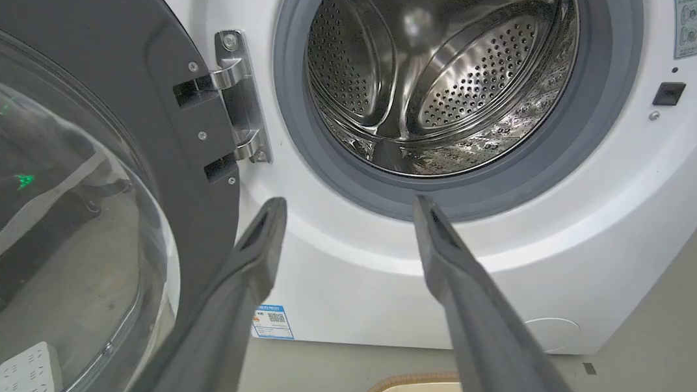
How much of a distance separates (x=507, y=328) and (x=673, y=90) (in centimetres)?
36.4

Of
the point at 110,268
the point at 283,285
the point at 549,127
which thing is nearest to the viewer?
the point at 110,268

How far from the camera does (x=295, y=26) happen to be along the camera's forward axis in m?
0.28

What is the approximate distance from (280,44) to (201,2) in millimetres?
74

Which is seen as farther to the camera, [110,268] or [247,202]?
[247,202]

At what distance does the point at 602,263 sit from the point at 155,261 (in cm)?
49.2

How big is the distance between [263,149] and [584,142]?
34.3 centimetres

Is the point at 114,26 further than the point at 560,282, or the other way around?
the point at 560,282

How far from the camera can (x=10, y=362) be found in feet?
0.80

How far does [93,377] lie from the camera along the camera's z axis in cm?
26.4

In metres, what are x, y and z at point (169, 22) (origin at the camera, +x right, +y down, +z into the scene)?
(-0.132, -0.128, 0.229)

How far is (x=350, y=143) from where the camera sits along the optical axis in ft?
1.43

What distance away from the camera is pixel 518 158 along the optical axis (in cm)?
38.8

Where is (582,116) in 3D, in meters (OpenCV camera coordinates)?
(0.237, -0.081, 0.309)

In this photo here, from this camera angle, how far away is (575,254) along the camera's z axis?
0.38 metres

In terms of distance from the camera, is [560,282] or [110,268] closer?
[110,268]

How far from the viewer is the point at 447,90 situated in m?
0.39

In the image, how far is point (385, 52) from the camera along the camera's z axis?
0.37 meters

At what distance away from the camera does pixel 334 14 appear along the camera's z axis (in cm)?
34.2

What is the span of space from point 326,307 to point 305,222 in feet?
0.56

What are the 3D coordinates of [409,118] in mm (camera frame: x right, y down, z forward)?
(79, -102, 415)

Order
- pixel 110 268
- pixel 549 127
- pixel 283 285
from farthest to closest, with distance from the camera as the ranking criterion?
pixel 283 285, pixel 549 127, pixel 110 268

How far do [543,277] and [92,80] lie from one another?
1.663 ft
